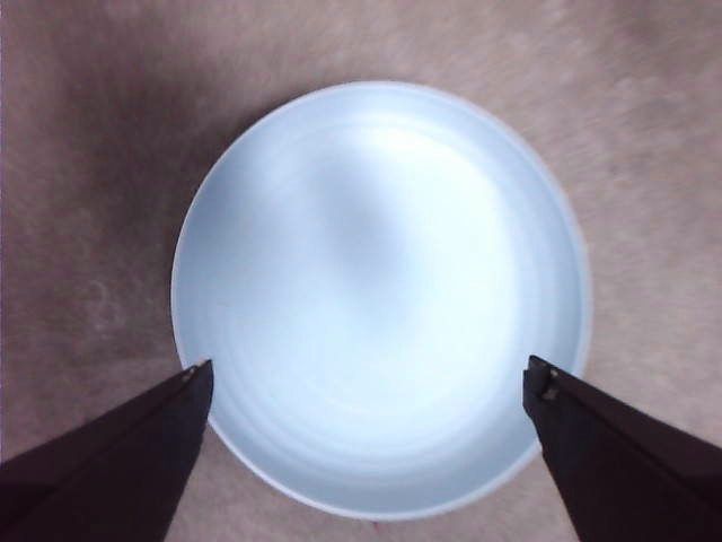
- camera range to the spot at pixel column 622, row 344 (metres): 0.299
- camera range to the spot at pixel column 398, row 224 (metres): 0.267
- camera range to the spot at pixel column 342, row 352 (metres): 0.253
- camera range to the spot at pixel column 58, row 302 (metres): 0.227
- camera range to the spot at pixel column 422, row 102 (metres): 0.258
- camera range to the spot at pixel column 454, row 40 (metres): 0.294
